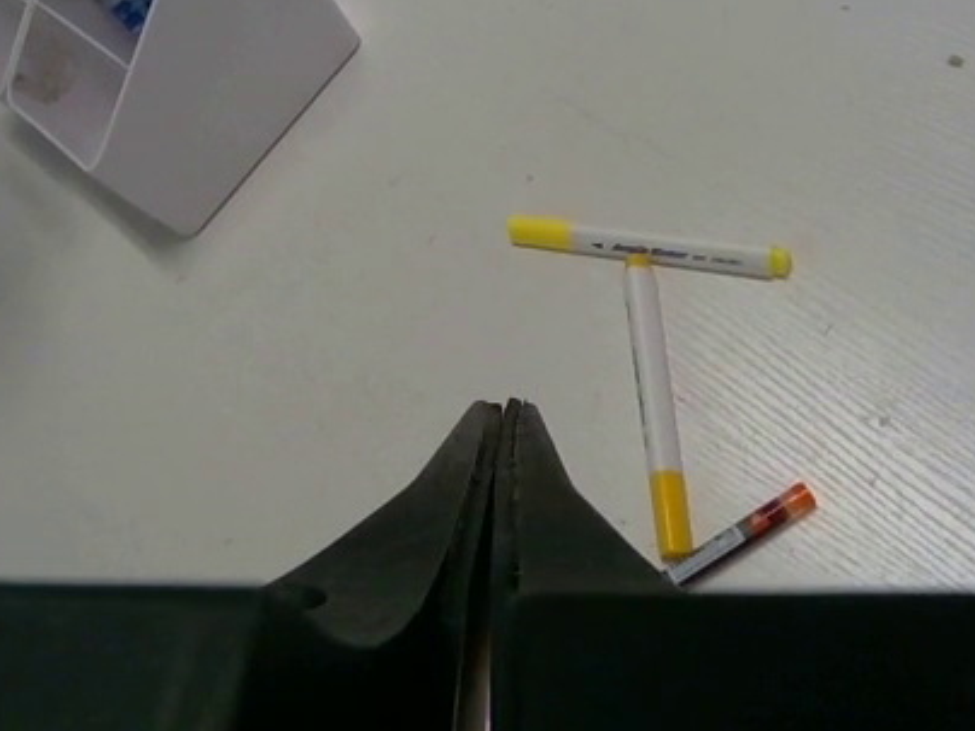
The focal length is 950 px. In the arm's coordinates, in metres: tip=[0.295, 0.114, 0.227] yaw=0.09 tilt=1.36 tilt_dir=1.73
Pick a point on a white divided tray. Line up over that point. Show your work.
White divided tray: pixel (167, 114)
Going straight down, the gripper lands at: (717, 627)
Offset right in the picture ≈ -0.226 m
Offset up in the picture ≈ 0.227 m
Picture right, in the arm's axes = (cos(yaw), sin(yaw)) = (cos(0.09), sin(0.09)) = (0.996, 0.090)
Picture up, in the arm's axes = (-sin(yaw), cos(yaw)) = (-0.090, 0.996)
Move = offset right × picture right + offset up × picture up = -0.226 × (0.996, 0.090) + 0.227 × (-0.090, 0.996) = (-0.246, 0.206) m
Goal = tip + move = (0.295, 0.114) + (-0.246, 0.206) = (0.049, 0.320) m
Distance to move = √((-0.246)² + 0.206²) = 0.321 m
Lined up already (within 0.02 m)? 0.321 ≥ 0.02, so no
